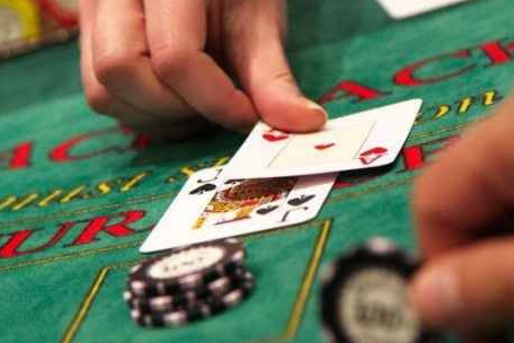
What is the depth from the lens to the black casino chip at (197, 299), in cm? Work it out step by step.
Opposite edges: (129, 311), (253, 290)
Physical size across the view ≈ 14.7 cm
Size in the image = √((253 - 129)² + (311 - 290)²) = 126 px
Focal length ≈ 1150 px
Depth = focal length × physical size / size in the image = 1150 × 14.7 / 126 = 134.2 cm
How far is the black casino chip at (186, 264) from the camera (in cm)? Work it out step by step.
Opposite edges: (127, 282), (245, 255)
Physical size across the view ≈ 14.6 cm
Size in the image = √((245 - 127)² + (282 - 255)²) = 121 px
Depth = focal length × physical size / size in the image = 1150 × 14.6 / 121 = 138.8 cm
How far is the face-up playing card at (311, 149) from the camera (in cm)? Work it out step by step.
Opposite edges: (230, 159), (411, 131)
Physical size across the view ≈ 27.4 cm
Size in the image = √((411 - 230)² + (159 - 131)²) = 183 px
Depth = focal length × physical size / size in the image = 1150 × 27.4 / 183 = 172.2 cm
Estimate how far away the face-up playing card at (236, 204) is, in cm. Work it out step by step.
Opposite edges: (139, 250), (335, 176)
Physical size across the view ≈ 29.1 cm
Size in the image = √((335 - 139)² + (250 - 176)²) = 210 px
Depth = focal length × physical size / size in the image = 1150 × 29.1 / 210 = 159.4 cm
